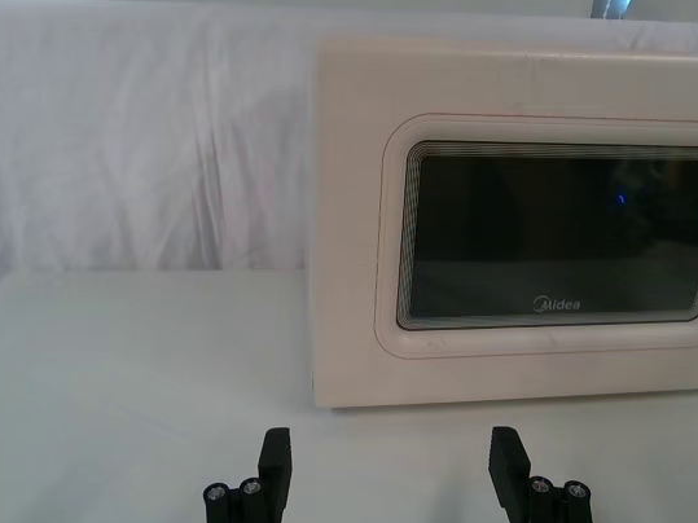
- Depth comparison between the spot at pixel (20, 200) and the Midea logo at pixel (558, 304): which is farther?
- the spot at pixel (20, 200)
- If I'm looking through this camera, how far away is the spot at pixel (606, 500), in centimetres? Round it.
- 30 centimetres
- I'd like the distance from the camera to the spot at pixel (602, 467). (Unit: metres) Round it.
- 0.32 metres
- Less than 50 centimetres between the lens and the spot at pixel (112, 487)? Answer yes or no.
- yes
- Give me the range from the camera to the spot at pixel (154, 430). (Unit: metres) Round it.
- 0.35 metres
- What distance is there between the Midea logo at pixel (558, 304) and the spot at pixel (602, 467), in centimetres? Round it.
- 11 centimetres
